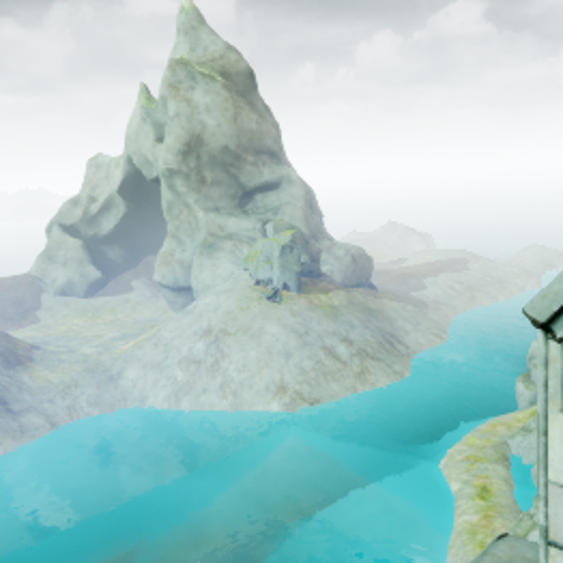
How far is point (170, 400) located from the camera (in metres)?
50.8

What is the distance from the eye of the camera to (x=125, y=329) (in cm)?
6729

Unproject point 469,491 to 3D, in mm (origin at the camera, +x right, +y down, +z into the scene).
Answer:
(9250, 10268, 32451)

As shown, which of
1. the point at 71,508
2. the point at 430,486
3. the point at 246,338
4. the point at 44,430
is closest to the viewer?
the point at 430,486

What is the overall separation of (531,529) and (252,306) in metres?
32.9

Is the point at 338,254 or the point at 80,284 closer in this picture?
the point at 338,254

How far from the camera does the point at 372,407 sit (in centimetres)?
4961

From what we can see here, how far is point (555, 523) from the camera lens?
4.79 metres

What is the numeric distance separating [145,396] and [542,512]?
161 ft

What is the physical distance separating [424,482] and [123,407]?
24396 mm

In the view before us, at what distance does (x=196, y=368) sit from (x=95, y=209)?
114 feet

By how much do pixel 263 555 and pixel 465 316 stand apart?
142 ft

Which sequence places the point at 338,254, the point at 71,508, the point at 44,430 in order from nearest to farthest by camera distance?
the point at 71,508 → the point at 44,430 → the point at 338,254

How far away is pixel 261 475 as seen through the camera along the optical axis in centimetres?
4372

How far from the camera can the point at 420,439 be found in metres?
48.9

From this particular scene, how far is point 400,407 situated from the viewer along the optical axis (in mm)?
50341

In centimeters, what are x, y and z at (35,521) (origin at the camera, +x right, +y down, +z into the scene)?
(-1369, 1362, 3981)

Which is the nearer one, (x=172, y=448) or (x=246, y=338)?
(x=172, y=448)

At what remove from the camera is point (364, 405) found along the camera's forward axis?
49.5 metres

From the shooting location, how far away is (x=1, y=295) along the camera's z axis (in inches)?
3001

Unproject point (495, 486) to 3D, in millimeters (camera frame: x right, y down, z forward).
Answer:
(10590, 10140, 32612)

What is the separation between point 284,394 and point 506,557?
4364 centimetres
